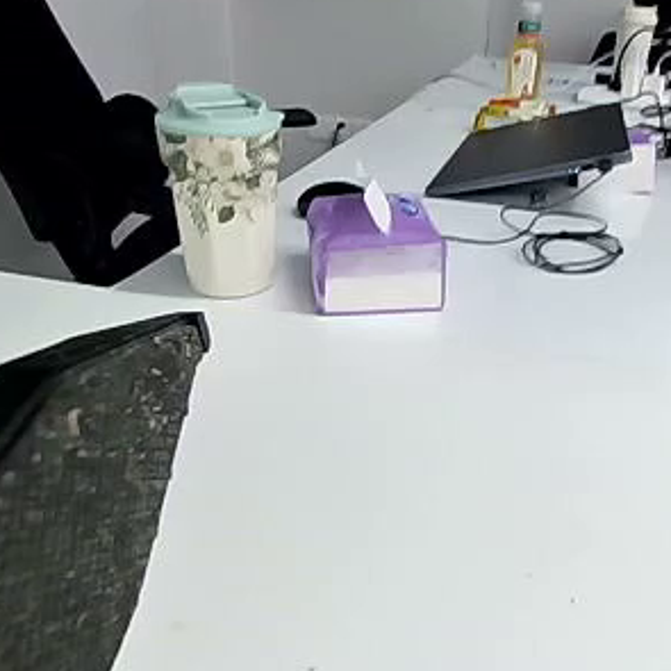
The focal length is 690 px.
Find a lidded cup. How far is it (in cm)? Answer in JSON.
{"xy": [221, 189], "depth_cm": 49.4}
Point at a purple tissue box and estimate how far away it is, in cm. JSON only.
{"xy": [376, 255], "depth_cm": 51.4}
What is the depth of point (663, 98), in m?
1.30
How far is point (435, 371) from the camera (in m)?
0.46
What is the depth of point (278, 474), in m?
0.36
